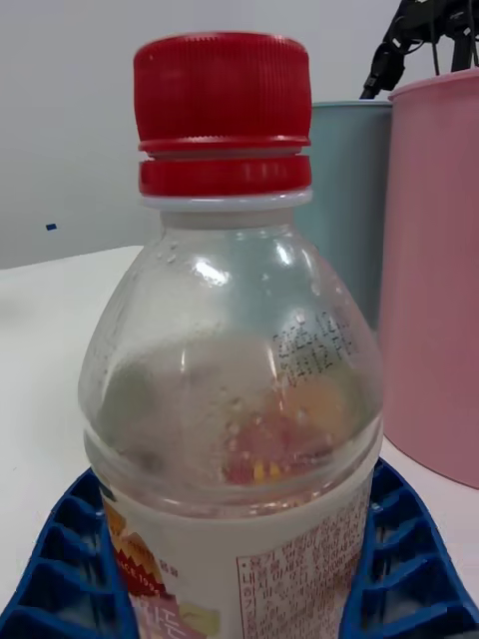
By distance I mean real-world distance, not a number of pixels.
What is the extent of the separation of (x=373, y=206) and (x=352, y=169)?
36mm

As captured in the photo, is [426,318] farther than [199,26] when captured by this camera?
No

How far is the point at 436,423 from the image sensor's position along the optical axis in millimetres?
237

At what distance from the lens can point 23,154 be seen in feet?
3.84

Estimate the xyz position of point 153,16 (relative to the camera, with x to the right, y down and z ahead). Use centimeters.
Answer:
(-26.9, -100.4, 126.7)

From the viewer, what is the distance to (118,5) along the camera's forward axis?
1202 mm

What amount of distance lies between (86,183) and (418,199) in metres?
1.30

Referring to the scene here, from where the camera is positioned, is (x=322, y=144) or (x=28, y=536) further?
(x=322, y=144)

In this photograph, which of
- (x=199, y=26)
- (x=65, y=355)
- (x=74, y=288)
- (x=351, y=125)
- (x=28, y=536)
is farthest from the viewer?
(x=199, y=26)

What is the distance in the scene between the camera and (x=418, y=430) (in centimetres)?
24.9

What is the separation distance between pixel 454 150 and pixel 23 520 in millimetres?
306

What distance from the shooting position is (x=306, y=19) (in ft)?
5.26

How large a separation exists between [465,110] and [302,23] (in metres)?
1.83

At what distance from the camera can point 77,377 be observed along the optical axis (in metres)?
0.38

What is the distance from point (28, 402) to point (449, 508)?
0.33m

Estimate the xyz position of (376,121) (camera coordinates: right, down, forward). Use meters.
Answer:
(0.098, -0.140, 0.269)

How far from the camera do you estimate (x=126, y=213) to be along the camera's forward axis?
4.613 ft

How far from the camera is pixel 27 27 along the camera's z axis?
109.1 centimetres

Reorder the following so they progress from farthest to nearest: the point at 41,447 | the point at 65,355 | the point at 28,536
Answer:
the point at 65,355
the point at 41,447
the point at 28,536

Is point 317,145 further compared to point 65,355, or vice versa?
point 65,355

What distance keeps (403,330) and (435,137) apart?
0.11m

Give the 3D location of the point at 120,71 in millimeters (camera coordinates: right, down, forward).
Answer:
(-374, -817, 1258)

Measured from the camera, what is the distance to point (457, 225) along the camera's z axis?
19.2cm
